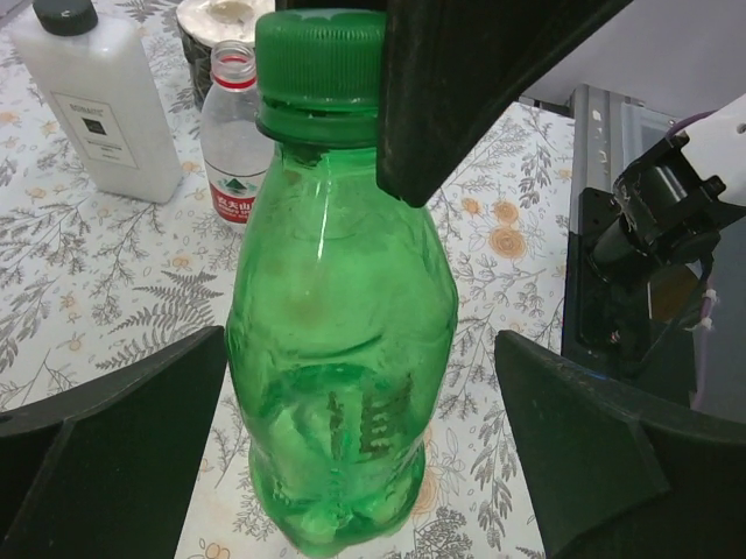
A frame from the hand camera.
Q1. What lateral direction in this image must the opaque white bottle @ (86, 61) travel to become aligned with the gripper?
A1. right

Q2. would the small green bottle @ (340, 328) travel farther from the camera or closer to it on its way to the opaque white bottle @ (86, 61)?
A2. farther

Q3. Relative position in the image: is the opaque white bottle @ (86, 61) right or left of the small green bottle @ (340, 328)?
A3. left

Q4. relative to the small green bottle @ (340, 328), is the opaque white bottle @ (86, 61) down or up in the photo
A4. up

